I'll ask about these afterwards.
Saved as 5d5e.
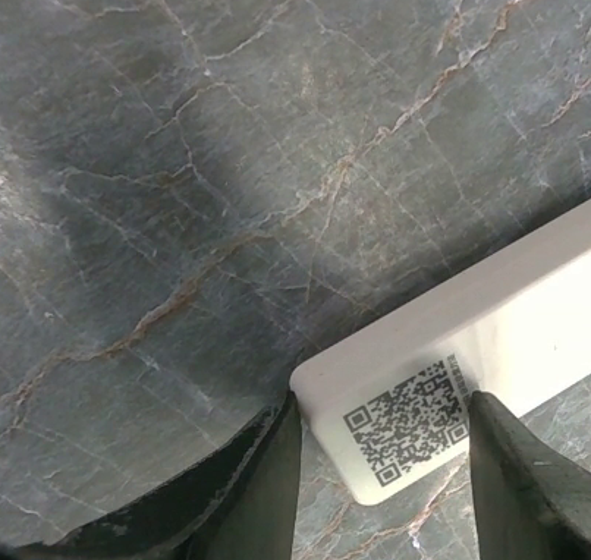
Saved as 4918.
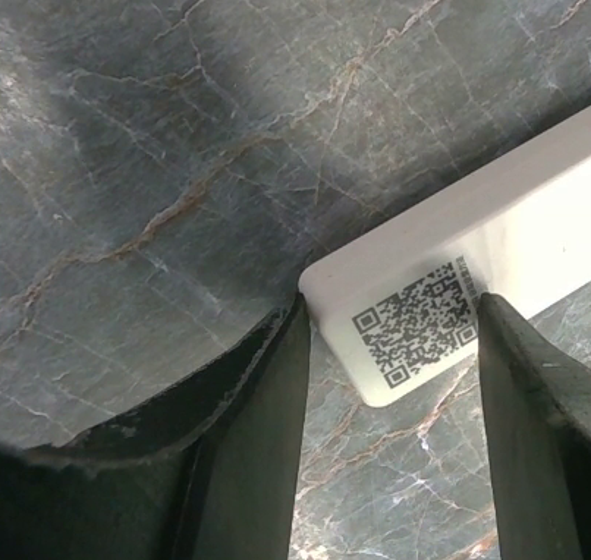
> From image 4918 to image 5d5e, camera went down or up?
Up.
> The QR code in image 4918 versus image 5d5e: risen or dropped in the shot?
Risen.
